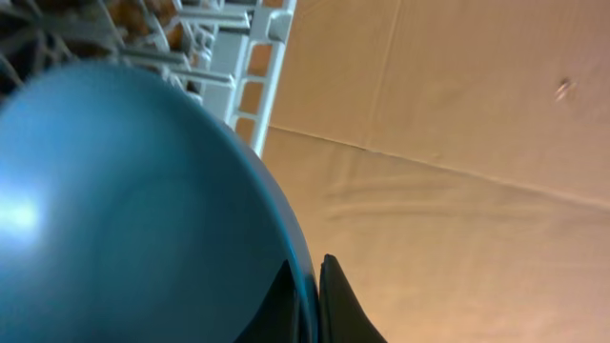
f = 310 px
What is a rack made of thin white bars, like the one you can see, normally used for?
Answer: It is normally used to hold or store items, such as dishes left to dry.
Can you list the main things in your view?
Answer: A blue curved object, a white rack, a tan surface, black gripper tips
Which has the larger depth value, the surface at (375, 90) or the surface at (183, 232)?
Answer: the surface at (375, 90)
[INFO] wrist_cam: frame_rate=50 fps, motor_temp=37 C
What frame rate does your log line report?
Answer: 50 fps
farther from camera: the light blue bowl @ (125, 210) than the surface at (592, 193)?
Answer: nope
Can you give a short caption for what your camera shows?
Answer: Blue curved object near a white rack
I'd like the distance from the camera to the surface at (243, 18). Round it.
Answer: roughly 28 cm
